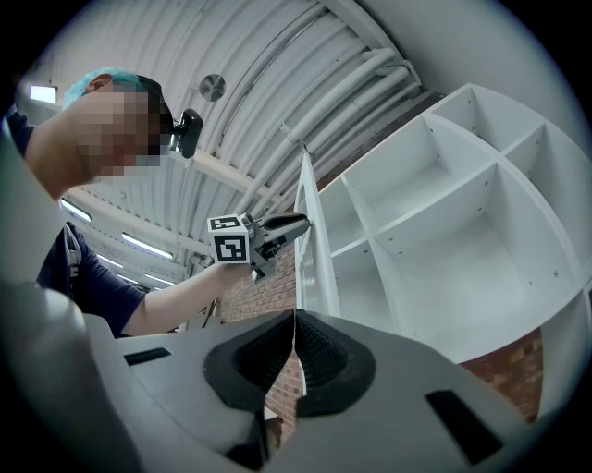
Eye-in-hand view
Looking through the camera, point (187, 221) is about two hundred eight centimetres away.
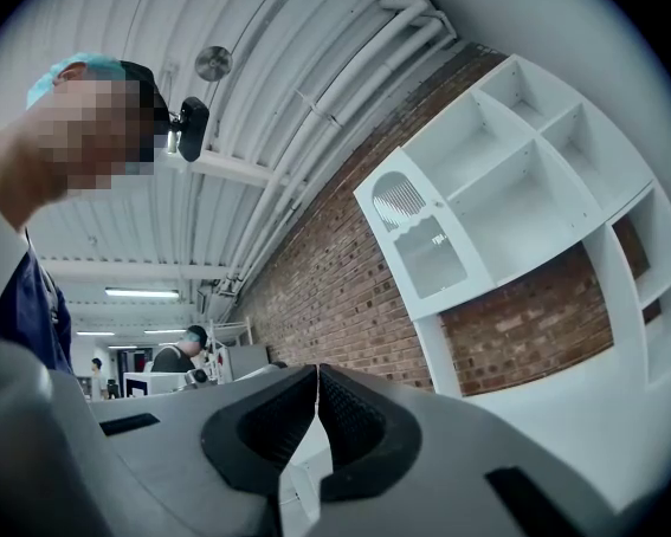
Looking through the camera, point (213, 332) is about two hundred twenty centimetres away.
